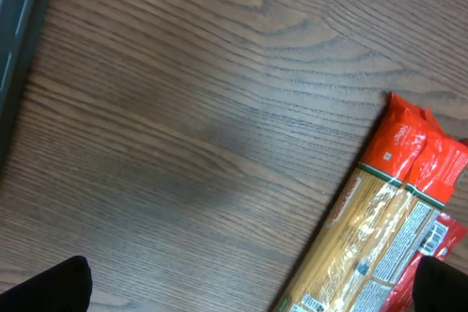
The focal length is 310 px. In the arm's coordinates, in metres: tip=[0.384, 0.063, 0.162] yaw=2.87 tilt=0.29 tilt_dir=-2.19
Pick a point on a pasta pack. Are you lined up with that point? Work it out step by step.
Pasta pack: at (401, 182)
Spot straight below the gripper: (226, 167)
Error right in the image ≈ 0.141 m
Error up in the image ≈ -0.007 m
Image right, in the arm's axes = (cos(yaw), sin(yaw)) = (cos(2.87), sin(2.87)) = (-0.963, 0.268)
Image up, in the arm's axes = (-sin(yaw), cos(yaw)) = (-0.268, -0.963)
Move = error right · image right + error up · image up = 0.141 · (-0.963, 0.268) + (-0.007) · (-0.268, -0.963) = (-0.134, 0.045) m
Goal = tip + move = (0.384, 0.063) + (-0.134, 0.045) = (0.250, 0.108) m
Length of the move = √((-0.134)² + 0.045²) = 0.141 m
Lined up (within 0.02 m)? 0.141 ≥ 0.02, so no
